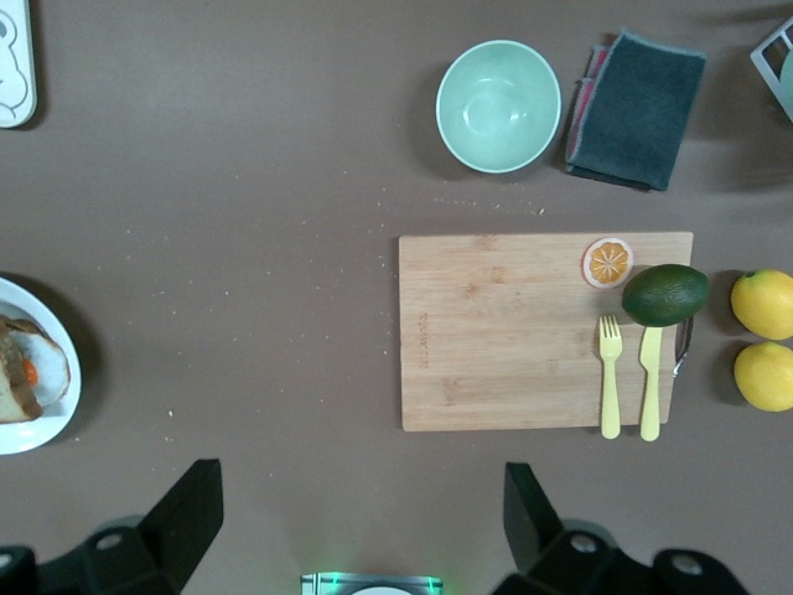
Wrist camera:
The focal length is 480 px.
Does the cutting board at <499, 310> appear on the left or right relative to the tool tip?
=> Right.
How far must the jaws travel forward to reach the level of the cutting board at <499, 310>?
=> Roughly 386 millimeters.
